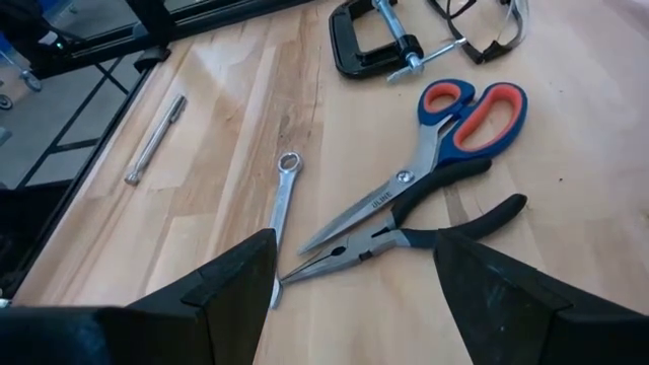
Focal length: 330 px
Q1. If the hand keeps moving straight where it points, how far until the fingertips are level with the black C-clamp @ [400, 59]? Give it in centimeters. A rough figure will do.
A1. About 23 cm.

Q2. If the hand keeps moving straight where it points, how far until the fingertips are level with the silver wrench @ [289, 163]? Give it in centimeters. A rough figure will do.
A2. About 17 cm.

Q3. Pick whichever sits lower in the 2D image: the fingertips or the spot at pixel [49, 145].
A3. The fingertips are lower in the 2D image.

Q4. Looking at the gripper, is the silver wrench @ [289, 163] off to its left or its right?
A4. Looks like left.

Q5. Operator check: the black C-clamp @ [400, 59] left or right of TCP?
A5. Should be right.

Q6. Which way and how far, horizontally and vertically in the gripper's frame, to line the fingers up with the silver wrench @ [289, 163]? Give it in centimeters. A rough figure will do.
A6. It's 4 cm left and 3 cm down.

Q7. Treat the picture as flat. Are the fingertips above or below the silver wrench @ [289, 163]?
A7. In the picture, the fingertips are below the silver wrench @ [289, 163].

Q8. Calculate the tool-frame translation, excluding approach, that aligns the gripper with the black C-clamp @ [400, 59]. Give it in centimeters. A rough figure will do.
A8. Go 6 cm right and 6 cm up.

